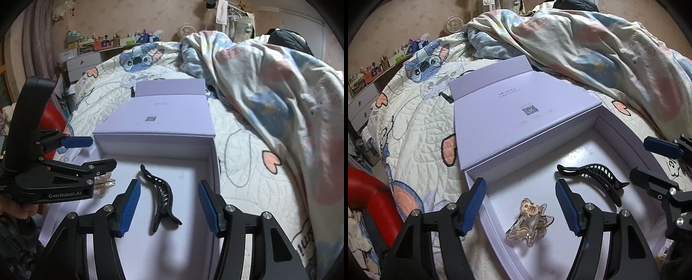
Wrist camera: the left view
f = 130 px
Q1. Range to the dresser at x=84, y=65? Use centimetres.
A1. about 95.9 centimeters

Q2. Quick one: depth of pixel x=126, y=52? Use centimetres.
A2. about 51.4 centimeters

Q3. What's the distance to the open lavender box at x=155, y=146 from the camera position? Use centimetres.
A3. about 22.2 centimeters

Q4. So how far away from us is pixel x=73, y=81 in this picture? Use centimetres.
A4. about 104.0 centimeters

Q5. From the camera's point of view, is pixel x=266, y=96 or pixel x=235, y=180 farther away?
A5. pixel x=266, y=96

Q6. What distance is there between the dresser at x=84, y=65 and the open lavender box at x=155, y=146? Use centimetres.
A6. about 141.3 centimeters

Q7. Depth to pixel x=83, y=180, please. Use centimetres.
A7. about 10.5 centimeters

